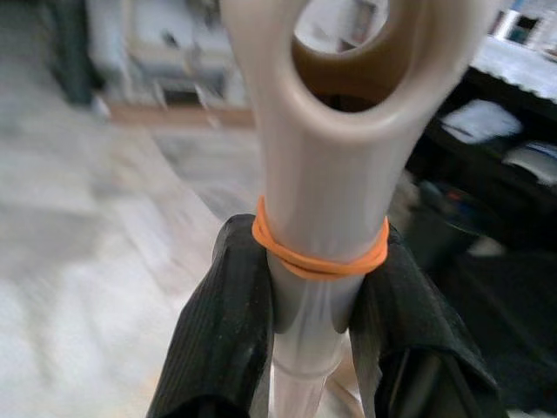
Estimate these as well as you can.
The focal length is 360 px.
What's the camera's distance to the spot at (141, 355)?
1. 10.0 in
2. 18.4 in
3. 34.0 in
3
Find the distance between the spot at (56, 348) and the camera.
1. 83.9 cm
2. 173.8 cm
1
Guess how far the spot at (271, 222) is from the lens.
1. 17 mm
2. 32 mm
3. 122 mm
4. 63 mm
4
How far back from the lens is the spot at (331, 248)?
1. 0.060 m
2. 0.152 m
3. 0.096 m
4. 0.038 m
1
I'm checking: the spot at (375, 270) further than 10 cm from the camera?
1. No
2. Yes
1
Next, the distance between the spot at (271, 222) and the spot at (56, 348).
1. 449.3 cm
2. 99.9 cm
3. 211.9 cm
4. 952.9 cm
2
